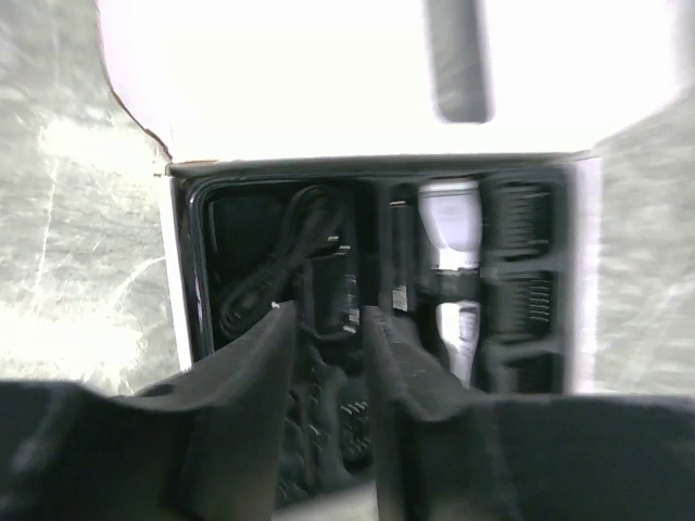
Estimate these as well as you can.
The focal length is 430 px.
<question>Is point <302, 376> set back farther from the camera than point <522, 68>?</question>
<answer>No.</answer>
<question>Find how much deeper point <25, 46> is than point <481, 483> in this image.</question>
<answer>18.9 centimeters.</answer>
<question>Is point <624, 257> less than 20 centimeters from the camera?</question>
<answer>No.</answer>
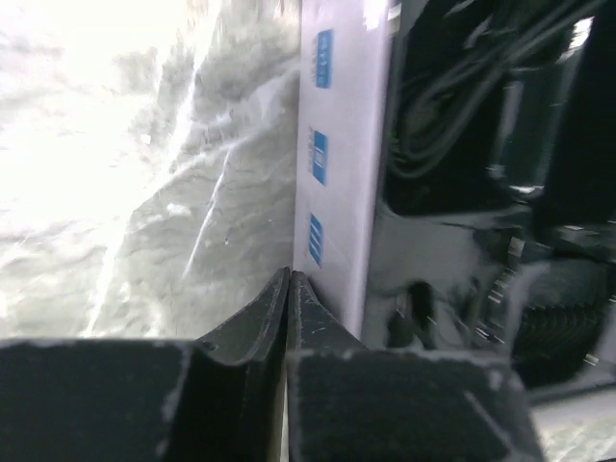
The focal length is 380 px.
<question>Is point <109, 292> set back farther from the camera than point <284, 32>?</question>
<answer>Yes.</answer>
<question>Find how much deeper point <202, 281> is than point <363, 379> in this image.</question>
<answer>13.4 centimeters.</answer>
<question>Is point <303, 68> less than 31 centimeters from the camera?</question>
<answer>Yes.</answer>
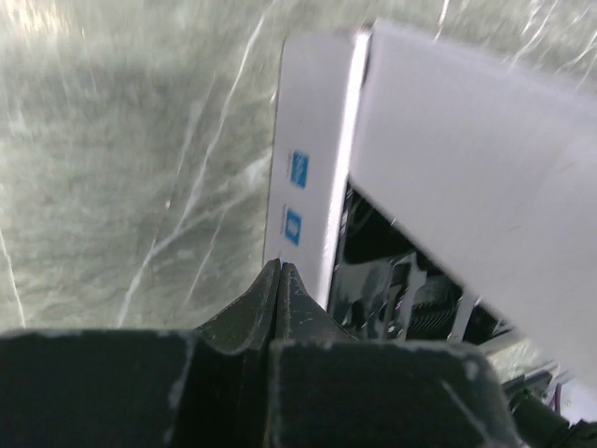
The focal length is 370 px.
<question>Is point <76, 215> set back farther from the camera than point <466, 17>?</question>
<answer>No.</answer>
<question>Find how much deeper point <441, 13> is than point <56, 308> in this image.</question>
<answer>5.7 centimeters.</answer>
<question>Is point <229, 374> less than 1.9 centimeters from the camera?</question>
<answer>No.</answer>
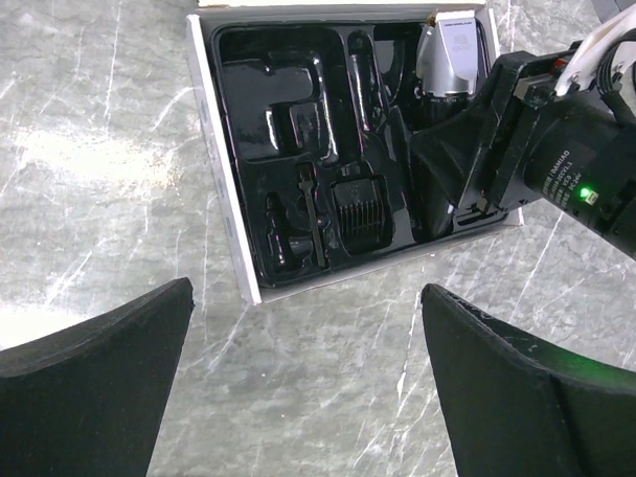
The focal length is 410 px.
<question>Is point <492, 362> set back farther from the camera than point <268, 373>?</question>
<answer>No.</answer>
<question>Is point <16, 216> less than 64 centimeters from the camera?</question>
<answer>Yes.</answer>
